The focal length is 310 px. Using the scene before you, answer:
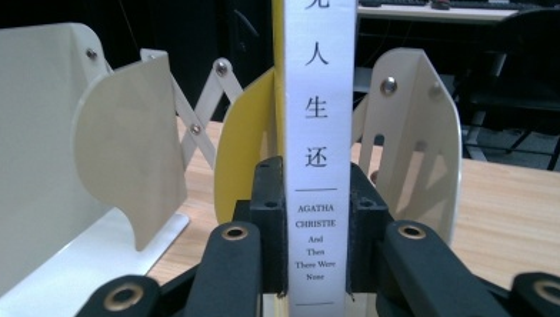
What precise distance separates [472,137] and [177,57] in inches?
68.95

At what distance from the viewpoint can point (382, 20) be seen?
1.660 metres

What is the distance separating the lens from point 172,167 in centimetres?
27.2

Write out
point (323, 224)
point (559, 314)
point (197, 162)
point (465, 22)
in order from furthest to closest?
point (465, 22)
point (197, 162)
point (323, 224)
point (559, 314)

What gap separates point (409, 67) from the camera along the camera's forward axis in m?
0.178

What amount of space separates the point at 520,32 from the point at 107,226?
1.630 metres

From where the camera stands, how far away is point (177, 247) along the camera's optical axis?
0.269 meters

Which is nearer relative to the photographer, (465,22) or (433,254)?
(433,254)

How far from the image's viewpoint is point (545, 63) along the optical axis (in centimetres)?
160.0

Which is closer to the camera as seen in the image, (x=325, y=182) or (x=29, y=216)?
(x=325, y=182)

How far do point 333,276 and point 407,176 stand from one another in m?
0.134

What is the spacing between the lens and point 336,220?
0.241 ft

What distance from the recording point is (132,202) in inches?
9.34

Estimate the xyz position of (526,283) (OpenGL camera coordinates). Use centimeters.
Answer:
(4.6, -2.3, -5.7)

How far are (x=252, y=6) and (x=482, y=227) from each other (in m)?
1.130

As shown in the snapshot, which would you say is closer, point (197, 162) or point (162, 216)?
point (162, 216)

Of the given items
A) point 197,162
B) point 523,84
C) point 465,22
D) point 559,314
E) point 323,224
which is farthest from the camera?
point 523,84

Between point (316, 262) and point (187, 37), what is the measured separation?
1.263m

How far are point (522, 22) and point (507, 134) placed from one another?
84.2 centimetres

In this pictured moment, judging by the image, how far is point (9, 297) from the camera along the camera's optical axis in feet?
0.731

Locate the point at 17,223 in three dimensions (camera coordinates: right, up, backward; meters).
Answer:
(-0.192, -0.048, -0.225)

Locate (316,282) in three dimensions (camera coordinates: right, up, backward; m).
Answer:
(0.009, -0.031, -0.078)

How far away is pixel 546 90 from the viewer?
150.8 centimetres
